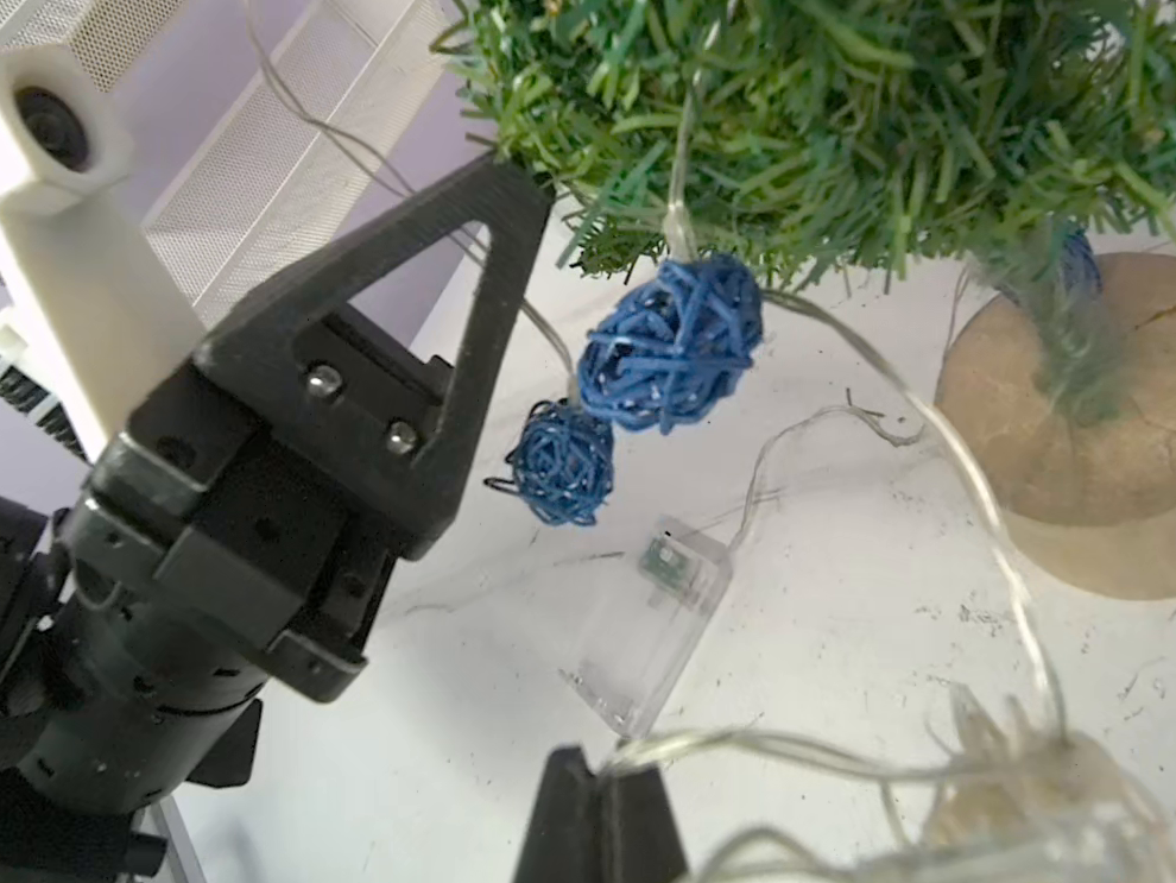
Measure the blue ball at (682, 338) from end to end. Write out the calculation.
True span ≈ 3.8 cm
Edge pixels: (602, 419), (749, 272)
Span in pixels = sqrt((749 - 602)^2 + (419 - 272)^2) = 208 px
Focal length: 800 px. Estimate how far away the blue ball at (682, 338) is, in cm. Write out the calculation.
Depth = focal length * true span / span in pixels = 800 * 3.8 / 208 = 14.6 cm
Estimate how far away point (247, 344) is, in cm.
17.0
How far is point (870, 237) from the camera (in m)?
0.17
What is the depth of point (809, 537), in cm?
34.9
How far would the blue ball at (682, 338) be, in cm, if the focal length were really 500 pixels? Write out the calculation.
Depth = focal length * true span / span in pixels = 500 * 3.8 / 208 = 9.1 cm
